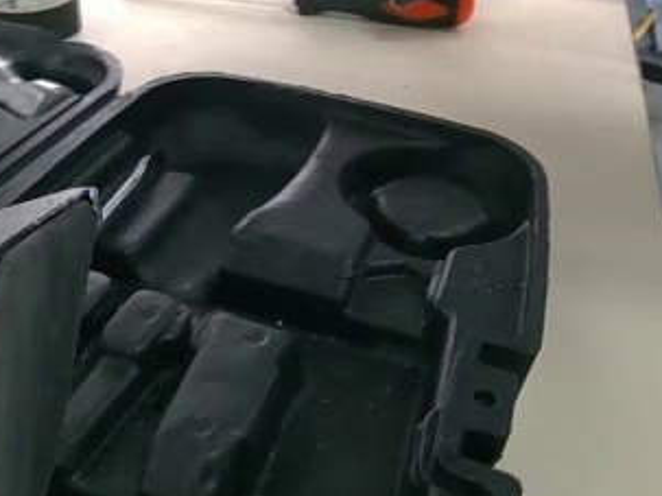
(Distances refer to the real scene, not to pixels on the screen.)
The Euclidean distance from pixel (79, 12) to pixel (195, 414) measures 10.5 inches.
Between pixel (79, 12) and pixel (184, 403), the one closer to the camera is pixel (184, 403).
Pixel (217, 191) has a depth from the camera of 10.6 inches.
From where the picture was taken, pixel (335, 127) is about 11.2 inches away.
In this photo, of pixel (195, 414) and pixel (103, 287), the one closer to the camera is pixel (195, 414).
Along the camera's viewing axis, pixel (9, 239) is 3.0 inches out.
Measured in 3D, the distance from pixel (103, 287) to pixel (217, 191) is 2.7 inches.
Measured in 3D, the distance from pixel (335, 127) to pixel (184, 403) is 5.1 inches.
